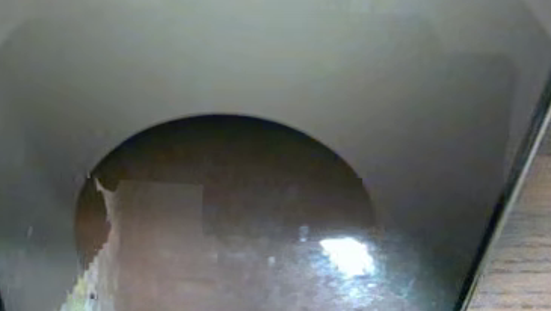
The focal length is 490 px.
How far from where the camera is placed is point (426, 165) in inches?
2.93

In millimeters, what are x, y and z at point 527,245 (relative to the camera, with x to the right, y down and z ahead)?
(43, 15, 88)

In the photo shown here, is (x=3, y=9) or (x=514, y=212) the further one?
(x=514, y=212)

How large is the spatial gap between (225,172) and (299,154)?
11 mm

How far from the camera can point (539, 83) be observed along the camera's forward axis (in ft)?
0.231

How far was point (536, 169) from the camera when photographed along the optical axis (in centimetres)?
8.0

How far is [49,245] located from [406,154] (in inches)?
2.28

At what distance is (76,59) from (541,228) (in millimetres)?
78

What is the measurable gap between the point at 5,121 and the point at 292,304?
5.5 cm

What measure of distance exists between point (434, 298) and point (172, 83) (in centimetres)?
5.8

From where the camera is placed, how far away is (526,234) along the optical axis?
0.087 meters

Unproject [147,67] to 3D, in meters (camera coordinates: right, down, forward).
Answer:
(-0.017, -0.012, 0.063)

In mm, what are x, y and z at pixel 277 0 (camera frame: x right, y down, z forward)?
(0, -19, 61)

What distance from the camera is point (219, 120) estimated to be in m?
0.068

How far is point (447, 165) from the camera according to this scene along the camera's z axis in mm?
75

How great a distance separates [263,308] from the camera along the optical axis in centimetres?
8.6

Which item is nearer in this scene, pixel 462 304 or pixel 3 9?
pixel 3 9

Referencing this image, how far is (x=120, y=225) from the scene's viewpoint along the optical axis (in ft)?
0.248

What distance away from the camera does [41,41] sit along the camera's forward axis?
6.1cm
